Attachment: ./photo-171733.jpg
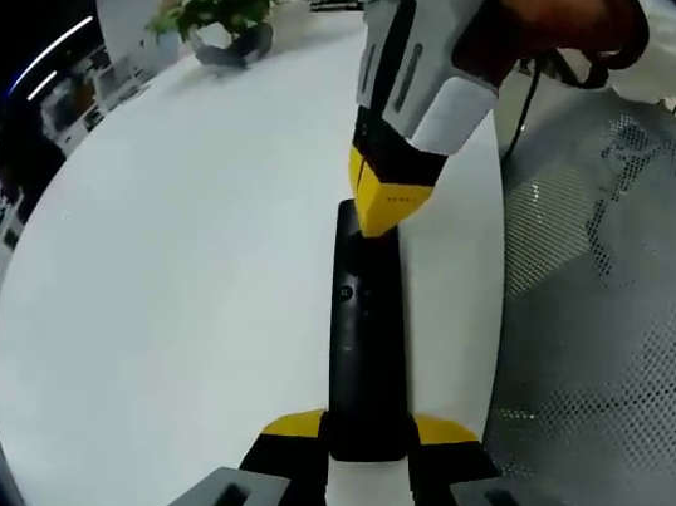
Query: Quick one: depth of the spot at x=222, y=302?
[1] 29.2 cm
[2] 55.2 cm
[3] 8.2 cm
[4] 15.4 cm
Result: [4]
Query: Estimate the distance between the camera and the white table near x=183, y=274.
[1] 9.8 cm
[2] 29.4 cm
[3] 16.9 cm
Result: [3]
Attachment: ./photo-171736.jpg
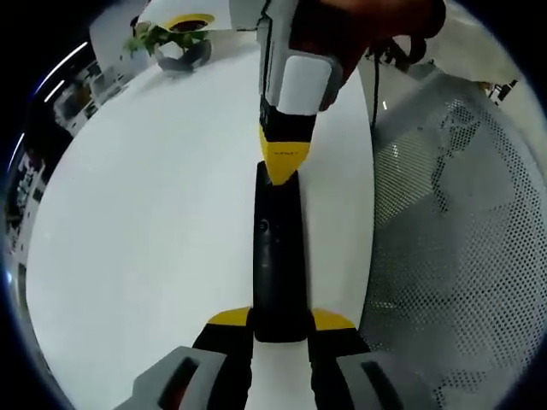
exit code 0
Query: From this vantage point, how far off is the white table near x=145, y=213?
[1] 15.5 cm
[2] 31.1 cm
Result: [1]
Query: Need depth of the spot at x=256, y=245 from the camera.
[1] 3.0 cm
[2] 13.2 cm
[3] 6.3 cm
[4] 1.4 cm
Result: [2]
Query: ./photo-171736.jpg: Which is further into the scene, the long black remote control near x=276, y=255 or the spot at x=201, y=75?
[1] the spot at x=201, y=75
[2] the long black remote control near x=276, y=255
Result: [1]
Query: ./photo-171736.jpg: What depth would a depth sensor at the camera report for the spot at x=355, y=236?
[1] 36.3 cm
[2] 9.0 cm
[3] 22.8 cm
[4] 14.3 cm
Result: [4]
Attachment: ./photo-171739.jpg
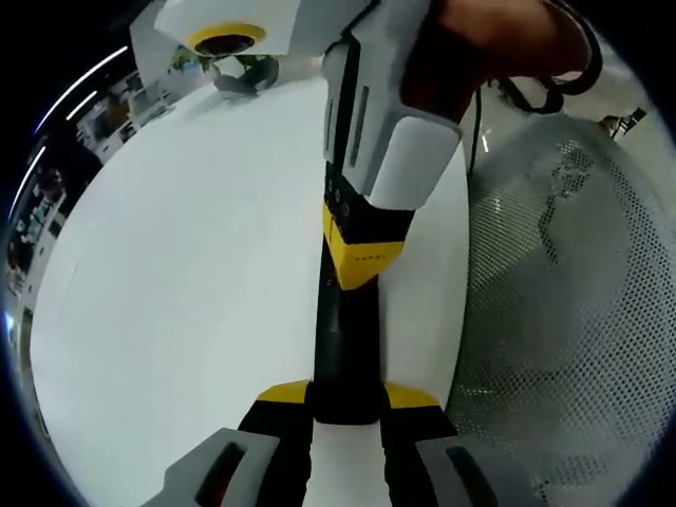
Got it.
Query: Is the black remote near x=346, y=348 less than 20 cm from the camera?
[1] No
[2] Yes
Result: [2]
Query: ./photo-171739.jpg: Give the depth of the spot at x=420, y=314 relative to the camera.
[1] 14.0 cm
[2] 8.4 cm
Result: [1]
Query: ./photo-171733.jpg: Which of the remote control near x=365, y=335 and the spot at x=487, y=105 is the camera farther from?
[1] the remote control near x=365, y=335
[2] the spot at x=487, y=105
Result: [1]
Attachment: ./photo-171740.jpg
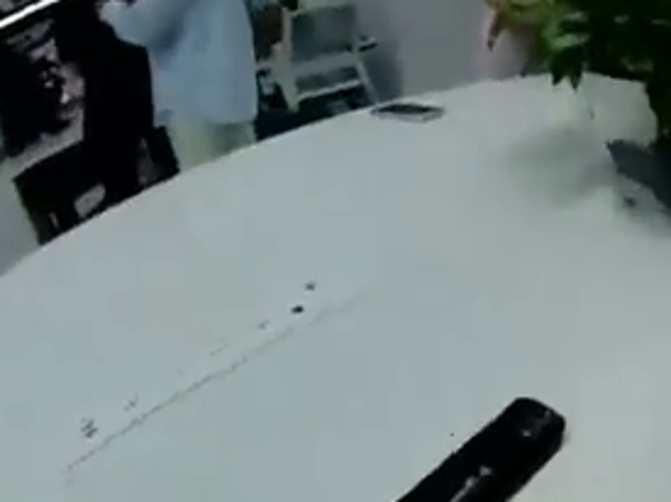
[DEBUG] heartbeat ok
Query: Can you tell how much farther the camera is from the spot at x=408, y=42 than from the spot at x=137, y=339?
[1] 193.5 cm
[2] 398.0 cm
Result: [1]
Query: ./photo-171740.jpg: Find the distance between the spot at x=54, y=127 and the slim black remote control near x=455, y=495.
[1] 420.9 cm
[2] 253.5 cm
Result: [2]
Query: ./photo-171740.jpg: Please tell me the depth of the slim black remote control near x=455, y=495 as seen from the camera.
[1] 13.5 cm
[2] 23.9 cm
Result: [2]
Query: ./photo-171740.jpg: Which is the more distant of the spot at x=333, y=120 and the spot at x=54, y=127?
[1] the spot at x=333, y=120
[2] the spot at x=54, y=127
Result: [2]
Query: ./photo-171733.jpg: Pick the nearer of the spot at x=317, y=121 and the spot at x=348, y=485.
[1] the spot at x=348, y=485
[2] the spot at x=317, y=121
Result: [1]
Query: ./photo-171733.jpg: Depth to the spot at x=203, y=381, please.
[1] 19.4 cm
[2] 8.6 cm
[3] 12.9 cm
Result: [3]
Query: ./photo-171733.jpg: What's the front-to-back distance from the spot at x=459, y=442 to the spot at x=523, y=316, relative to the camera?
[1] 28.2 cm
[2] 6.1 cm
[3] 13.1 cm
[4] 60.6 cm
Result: [2]
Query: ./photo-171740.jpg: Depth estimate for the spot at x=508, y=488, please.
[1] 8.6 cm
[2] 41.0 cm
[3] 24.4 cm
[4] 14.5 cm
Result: [3]
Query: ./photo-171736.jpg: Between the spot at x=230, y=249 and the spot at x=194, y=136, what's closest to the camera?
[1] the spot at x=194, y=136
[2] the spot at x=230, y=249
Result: [2]
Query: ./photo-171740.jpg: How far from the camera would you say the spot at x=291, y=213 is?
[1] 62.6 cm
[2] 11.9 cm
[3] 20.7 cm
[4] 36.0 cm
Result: [1]
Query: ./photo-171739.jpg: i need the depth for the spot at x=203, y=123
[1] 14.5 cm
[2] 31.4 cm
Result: [2]
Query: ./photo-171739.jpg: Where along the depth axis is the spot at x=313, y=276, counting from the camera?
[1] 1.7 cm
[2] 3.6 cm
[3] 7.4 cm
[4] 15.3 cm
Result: [4]
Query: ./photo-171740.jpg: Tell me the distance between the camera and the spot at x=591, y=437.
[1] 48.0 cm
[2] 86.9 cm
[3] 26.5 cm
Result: [3]
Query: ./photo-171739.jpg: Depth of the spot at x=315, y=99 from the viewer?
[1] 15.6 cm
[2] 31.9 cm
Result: [2]
